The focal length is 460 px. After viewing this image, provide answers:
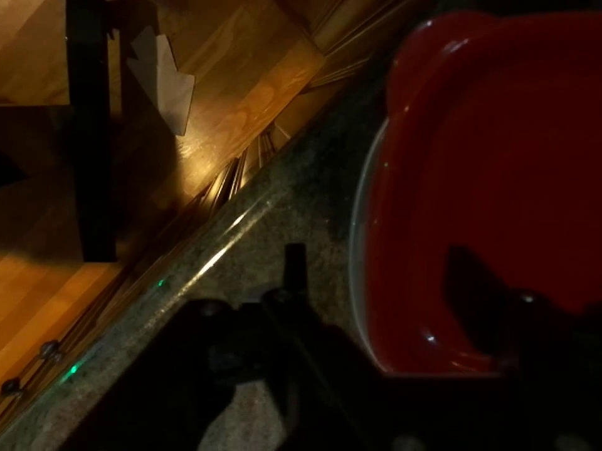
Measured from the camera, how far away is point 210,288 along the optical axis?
272 millimetres

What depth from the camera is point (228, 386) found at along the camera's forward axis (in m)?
0.117

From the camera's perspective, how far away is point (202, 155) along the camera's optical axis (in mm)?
1160

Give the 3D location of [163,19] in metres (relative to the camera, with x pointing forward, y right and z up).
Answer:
(1.076, -0.323, 0.484)

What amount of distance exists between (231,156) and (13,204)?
53.1 centimetres

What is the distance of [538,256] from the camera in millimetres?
194

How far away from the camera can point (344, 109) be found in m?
0.255

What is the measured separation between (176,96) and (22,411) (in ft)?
3.126

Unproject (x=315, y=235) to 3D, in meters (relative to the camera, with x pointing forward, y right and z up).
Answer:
(0.269, 0.008, -0.006)

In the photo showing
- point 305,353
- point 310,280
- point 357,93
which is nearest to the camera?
point 305,353

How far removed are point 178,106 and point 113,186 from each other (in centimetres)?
25.9

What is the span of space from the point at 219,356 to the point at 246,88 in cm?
108.9

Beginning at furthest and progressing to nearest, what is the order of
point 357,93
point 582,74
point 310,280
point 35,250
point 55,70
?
point 35,250, point 55,70, point 310,280, point 357,93, point 582,74

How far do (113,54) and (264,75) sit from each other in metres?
0.358

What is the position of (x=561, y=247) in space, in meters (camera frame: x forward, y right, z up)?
(0.195, 0.109, -0.009)

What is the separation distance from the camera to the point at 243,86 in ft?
3.704

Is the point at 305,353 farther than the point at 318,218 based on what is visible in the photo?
No

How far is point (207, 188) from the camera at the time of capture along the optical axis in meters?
1.188

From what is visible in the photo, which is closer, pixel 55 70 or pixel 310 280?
pixel 310 280

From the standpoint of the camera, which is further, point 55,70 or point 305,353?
point 55,70

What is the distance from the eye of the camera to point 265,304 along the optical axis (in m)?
0.122

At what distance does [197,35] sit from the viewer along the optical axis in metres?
1.094

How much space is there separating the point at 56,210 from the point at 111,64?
0.375 meters
